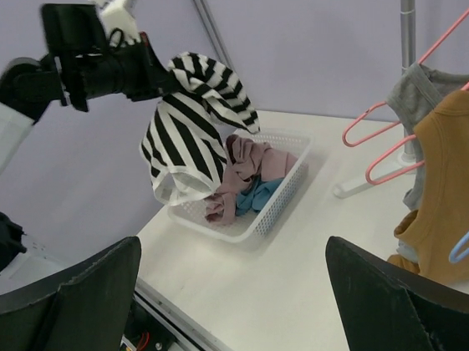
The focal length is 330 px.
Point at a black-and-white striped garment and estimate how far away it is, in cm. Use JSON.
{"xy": [181, 148], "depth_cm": 59.3}
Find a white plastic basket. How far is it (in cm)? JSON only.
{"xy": [248, 230], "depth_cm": 67.7}
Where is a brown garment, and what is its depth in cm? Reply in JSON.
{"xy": [459, 135], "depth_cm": 32.4}
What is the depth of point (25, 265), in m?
0.514
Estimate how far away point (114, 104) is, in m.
0.880
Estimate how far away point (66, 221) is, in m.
0.866
